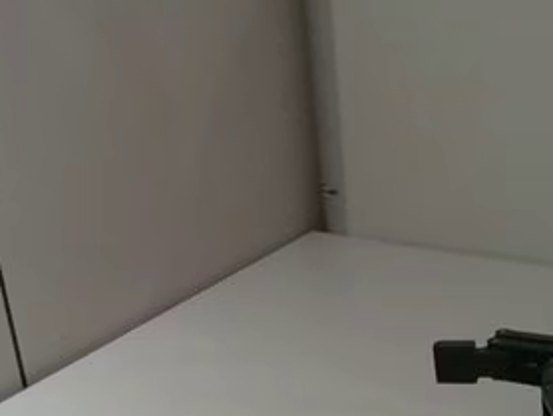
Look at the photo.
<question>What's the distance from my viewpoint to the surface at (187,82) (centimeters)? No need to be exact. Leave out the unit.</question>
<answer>73</answer>
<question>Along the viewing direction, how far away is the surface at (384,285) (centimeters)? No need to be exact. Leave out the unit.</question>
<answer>76</answer>
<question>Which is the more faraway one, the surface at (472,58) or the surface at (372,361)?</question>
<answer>surface at (472,58)</answer>
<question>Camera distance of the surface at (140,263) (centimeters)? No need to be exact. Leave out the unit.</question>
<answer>72</answer>
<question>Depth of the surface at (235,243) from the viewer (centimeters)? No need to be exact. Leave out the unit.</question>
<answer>83</answer>
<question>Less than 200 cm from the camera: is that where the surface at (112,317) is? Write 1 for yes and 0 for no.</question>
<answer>1</answer>
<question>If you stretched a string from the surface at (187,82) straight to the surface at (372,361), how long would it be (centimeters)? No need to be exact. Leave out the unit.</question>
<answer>31</answer>
